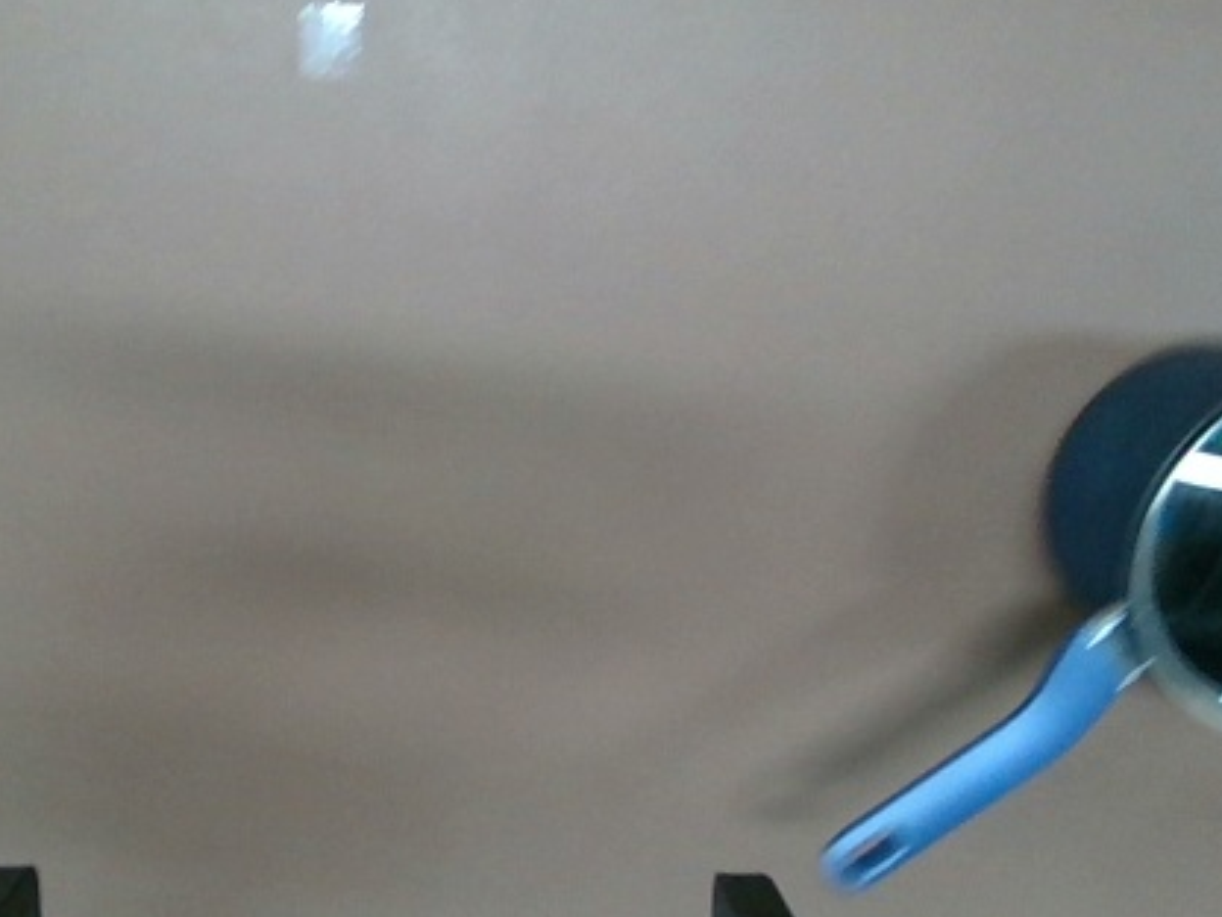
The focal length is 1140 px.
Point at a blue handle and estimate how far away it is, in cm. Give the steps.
Location: (1094, 668)
Edges: (841, 889), (1126, 644)
Span in pixels = √((1126 - 841)² + (889 - 644)²) = 376 px
Actual span ≈ 17.1 cm
Depth = focal length · actual span / span in pixels = 1140 · 17.1 / 376 = 51.8 cm
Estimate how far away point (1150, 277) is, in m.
0.545
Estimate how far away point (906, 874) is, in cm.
62.3
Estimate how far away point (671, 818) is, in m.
0.609
